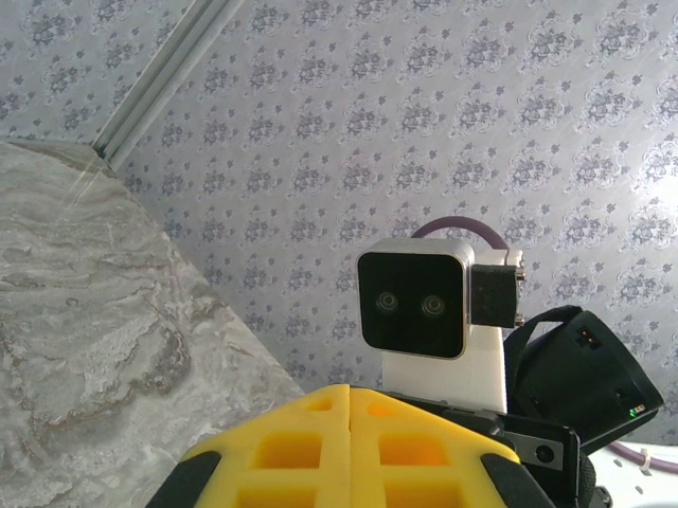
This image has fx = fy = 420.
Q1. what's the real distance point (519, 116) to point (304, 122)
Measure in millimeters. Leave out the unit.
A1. 333

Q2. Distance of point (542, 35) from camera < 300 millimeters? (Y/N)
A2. N

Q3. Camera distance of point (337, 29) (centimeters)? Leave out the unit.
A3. 64.7

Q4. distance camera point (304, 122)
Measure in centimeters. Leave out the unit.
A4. 68.5

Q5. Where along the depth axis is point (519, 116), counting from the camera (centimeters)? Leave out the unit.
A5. 60.7

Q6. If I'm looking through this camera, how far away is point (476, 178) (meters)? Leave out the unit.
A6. 0.636

